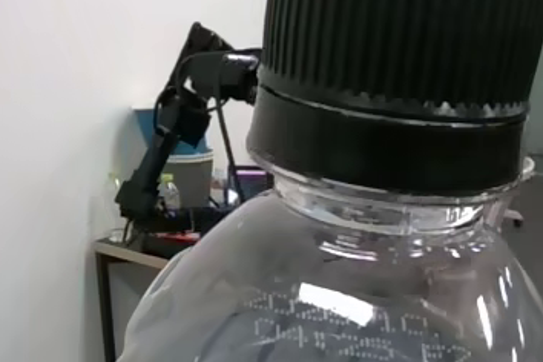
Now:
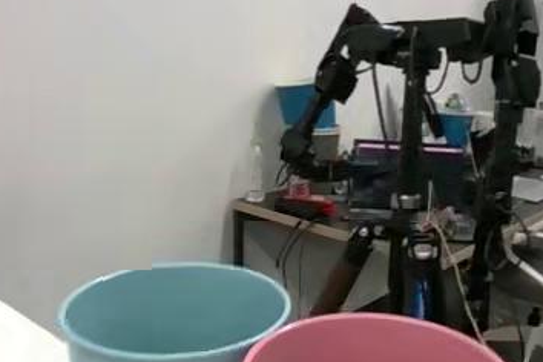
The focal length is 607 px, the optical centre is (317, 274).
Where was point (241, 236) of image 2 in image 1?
[107, 282]
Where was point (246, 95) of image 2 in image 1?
[98, 121]
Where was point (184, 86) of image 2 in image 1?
[18, 115]
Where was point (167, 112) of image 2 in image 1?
out of view
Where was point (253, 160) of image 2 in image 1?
[114, 194]
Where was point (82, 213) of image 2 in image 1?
out of view
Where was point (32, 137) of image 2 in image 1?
out of view
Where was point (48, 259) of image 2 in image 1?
out of view
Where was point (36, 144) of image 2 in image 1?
out of view
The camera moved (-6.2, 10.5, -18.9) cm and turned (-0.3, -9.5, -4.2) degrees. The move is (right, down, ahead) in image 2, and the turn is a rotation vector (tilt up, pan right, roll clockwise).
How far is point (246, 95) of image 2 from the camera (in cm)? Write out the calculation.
Match in image 1: (98, 121)
Lens distortion: small
Corrected for the turn = (98, 121) rotated by (0.3, 9.5, 4.2) degrees = (217, 113)
Shift in x = 217 − 246 = -29 px
Pixels from centre = 217 − 317 = -100 px
Depth = (focal length × move right − pixels from centre × move ahead) / shift = (607 × (-6.2) − (-100) × (-18.9)) / (-29) = (-3763.4 − 1890) / (-29) = -5653.4 / (-29) = 194.9 cm
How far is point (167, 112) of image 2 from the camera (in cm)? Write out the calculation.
Match in image 1: out of view, so can't triangulate
Estimated depth ≈ 171.7 cm
